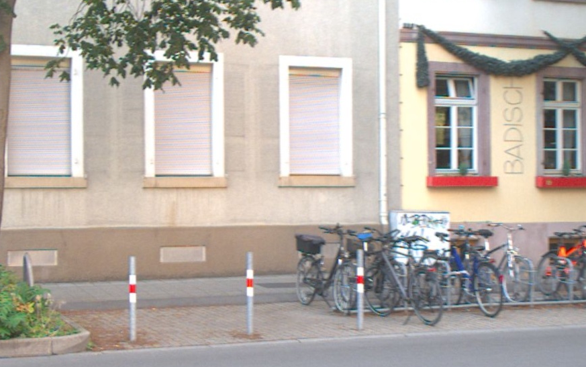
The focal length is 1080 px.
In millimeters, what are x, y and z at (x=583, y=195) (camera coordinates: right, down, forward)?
(5913, 247, 22190)

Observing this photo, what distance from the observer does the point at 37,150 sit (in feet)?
60.0

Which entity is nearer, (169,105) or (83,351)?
(83,351)

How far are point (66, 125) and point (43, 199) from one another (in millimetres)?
1293

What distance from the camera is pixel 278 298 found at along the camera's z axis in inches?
662

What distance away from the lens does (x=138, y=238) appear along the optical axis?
18.7 meters

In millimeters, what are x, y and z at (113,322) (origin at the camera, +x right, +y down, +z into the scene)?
(-2360, 1730, 14151)

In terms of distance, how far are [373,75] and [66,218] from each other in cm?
630

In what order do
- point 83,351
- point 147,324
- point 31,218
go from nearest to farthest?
1. point 83,351
2. point 147,324
3. point 31,218

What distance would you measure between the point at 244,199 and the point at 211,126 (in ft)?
4.50

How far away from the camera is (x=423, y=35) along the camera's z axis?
68.1ft

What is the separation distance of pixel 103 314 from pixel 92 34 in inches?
146

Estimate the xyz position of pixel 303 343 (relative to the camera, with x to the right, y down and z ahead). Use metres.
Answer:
(0.12, 1.71, 12.13)

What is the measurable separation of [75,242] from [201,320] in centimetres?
474

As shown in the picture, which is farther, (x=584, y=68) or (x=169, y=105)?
(x=584, y=68)

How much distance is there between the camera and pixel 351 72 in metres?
20.3

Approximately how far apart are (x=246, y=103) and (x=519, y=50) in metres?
5.86

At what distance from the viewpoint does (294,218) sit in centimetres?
1986

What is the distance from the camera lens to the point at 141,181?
61.6 ft

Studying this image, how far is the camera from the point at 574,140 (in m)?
22.8

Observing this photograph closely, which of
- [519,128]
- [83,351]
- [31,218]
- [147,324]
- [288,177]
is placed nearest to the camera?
[83,351]

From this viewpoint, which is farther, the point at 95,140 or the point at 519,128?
the point at 519,128

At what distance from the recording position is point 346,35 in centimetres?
2024
